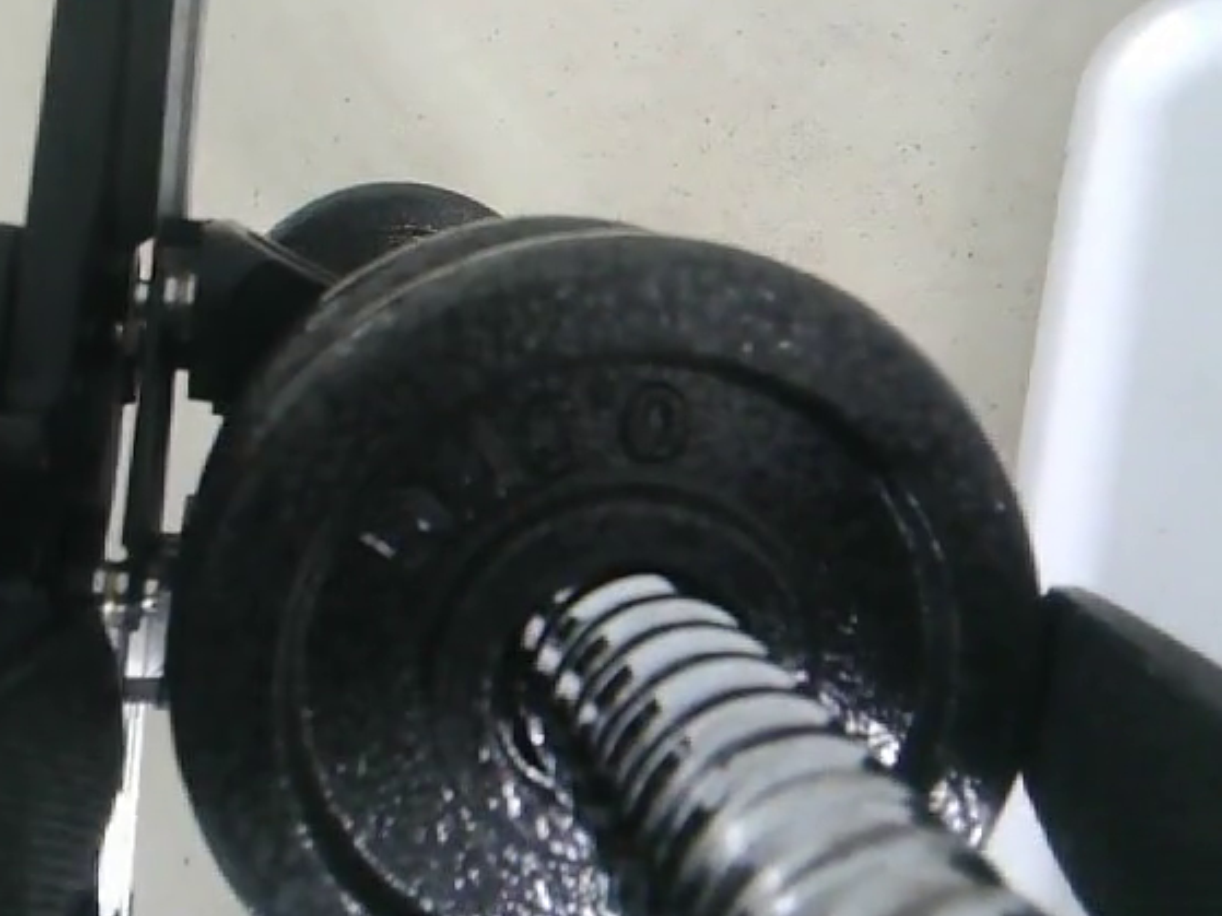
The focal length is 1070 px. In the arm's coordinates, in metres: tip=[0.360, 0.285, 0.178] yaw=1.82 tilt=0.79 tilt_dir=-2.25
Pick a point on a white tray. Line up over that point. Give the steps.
White tray: pixel (1142, 418)
Spot straight below the gripper: (572, 680)
Error right in the picture: about 0.055 m
Error up in the picture: about 0.060 m
Picture right, in the arm's axes = (cos(yaw), sin(yaw)) = (cos(1.82), sin(1.82)) = (-0.247, 0.969)
Picture up, in the arm's axes = (-sin(yaw), cos(yaw)) = (-0.969, -0.247)
Move = error right * picture right + error up * picture up = 0.055 * (-0.247, 0.969) + 0.060 * (-0.969, -0.247) = (-0.072, 0.038) m
New position = tip + move = (0.360, 0.285) + (-0.072, 0.038) = (0.288, 0.323) m
Length of the move = sqrt((-0.072)^2 + 0.038^2) = 0.081 m
Lined up to begin with (within 0.02 m)? 0.081 >= 0.02, so no
